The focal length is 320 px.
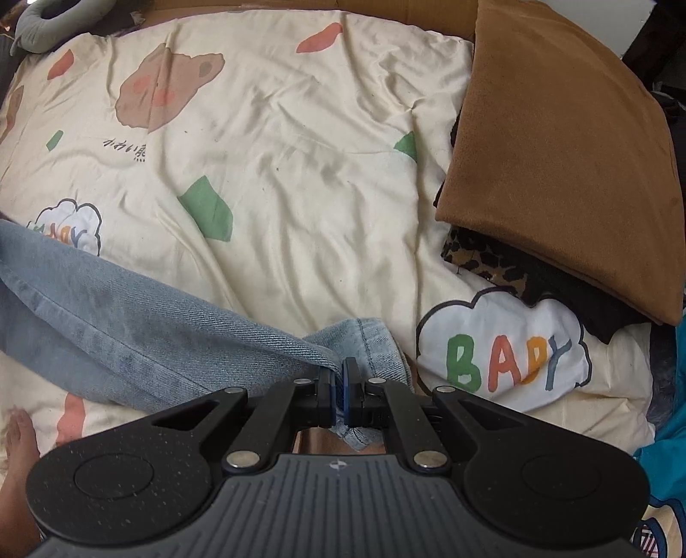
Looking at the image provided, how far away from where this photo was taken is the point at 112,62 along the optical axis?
0.360 metres

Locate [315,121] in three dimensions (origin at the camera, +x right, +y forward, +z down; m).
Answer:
(-0.023, 0.291, -0.171)

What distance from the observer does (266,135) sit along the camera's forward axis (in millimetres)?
289

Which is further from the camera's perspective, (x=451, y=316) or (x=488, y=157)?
(x=451, y=316)

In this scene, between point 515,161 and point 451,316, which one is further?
point 451,316

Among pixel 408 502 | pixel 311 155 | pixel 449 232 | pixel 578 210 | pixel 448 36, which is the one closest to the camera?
pixel 408 502

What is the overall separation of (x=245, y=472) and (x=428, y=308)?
0.667 feet

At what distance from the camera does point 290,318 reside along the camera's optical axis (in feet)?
0.789

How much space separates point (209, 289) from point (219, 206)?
0.257 feet

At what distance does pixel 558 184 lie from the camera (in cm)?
18.1

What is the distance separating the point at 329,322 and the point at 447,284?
0.095 meters

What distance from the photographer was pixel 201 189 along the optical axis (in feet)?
0.903

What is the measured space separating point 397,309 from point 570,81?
25.0 cm

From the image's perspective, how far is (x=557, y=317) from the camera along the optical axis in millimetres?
226

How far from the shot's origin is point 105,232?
26.7cm

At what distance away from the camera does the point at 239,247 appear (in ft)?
0.840

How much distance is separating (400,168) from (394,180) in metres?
0.013

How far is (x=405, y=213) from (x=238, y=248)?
0.139m

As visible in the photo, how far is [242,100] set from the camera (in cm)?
30.6

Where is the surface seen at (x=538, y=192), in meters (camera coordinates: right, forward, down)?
(0.141, 0.186, -0.069)

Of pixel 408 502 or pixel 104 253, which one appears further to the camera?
pixel 104 253

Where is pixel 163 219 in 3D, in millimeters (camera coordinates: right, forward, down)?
(-164, 264, -66)

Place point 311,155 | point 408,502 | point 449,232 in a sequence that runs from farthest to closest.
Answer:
point 311,155 > point 449,232 > point 408,502
